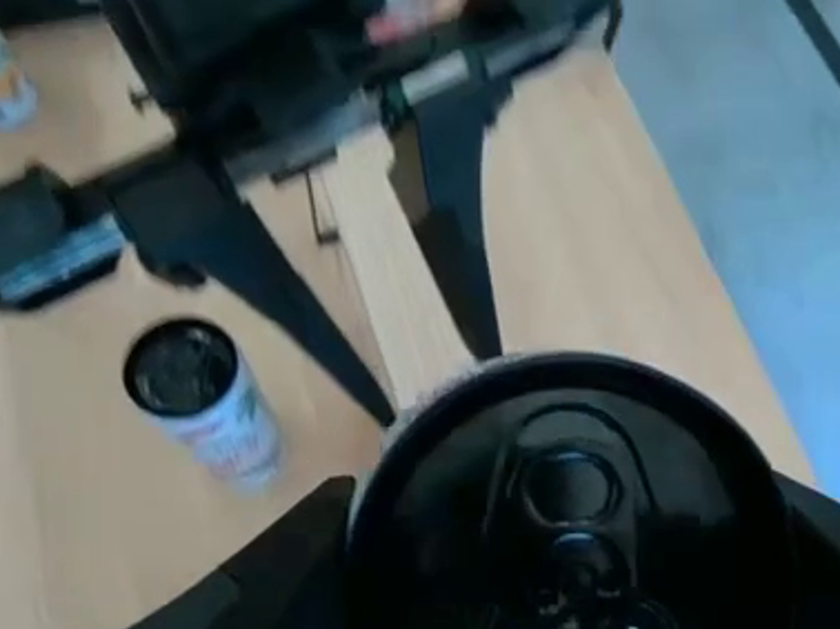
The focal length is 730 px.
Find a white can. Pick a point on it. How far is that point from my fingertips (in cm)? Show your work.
Where the fingertips would meet: pixel (554, 523), depth ≈ 10.9 cm
White can: pixel (192, 390), depth ≈ 35.4 cm
Ahead = object depth - fingertip depth = 35.4 - 10.9 = 24.5 cm
Right of the fingertips ≈ -15.3 cm
Down from the fingertips ≈ -2.3 cm
Straight-line distance = √(ahead² + right² + down²) = √(24.5² + (-15.3)² + (-2.3)²) = 29.0 cm
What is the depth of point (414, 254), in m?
0.40
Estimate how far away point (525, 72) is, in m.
0.21
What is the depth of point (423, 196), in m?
0.20
